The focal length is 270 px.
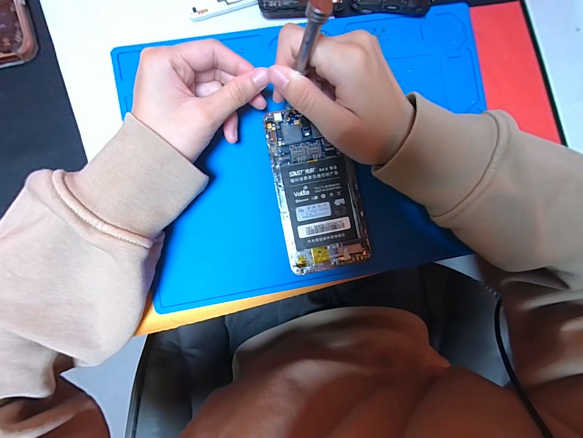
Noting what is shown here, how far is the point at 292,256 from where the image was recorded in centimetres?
22.8

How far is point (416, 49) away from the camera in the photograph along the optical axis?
244 mm

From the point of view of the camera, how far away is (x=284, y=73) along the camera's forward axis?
16.3 cm

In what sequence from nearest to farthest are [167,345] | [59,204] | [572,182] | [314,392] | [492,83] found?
[59,204] → [572,182] → [492,83] → [314,392] → [167,345]

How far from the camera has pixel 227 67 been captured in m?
0.191

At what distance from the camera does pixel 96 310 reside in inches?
7.64

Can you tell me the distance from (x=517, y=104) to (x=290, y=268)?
0.863 ft

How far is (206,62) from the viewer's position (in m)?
0.182

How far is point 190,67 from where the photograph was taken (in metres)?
0.178

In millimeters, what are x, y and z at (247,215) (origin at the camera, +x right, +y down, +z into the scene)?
(-39, -3, 232)

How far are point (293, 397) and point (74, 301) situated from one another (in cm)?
23.9

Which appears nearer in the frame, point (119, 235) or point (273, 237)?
point (119, 235)

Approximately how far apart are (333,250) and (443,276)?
0.440m

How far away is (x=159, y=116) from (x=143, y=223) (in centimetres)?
7.0

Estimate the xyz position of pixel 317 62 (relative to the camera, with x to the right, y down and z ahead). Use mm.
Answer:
(15, -92, 156)

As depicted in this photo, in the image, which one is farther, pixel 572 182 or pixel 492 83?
pixel 492 83

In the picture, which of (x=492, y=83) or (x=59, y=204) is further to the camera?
(x=492, y=83)

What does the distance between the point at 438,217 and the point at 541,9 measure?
0.775ft

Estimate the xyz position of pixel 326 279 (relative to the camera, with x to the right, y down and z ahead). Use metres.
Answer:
(0.031, 0.053, 0.237)

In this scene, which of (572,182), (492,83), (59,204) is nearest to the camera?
(59,204)

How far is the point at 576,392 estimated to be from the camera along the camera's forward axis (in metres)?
0.208

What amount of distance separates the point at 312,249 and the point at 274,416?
175mm

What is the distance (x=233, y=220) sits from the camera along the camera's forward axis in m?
0.230
